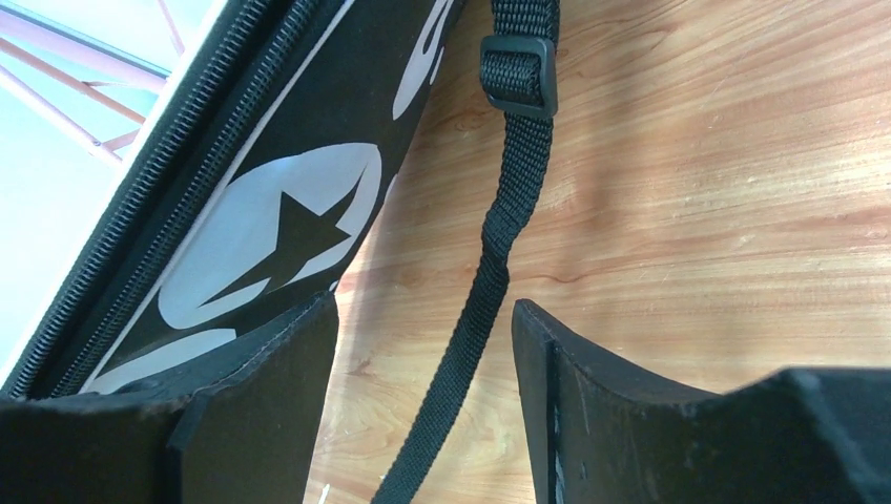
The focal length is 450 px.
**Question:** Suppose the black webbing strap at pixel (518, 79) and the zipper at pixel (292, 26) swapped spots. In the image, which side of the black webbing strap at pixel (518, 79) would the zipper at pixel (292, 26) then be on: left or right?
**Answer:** right

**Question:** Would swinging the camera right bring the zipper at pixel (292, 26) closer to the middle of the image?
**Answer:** no

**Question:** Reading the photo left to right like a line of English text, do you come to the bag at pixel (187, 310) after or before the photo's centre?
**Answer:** before

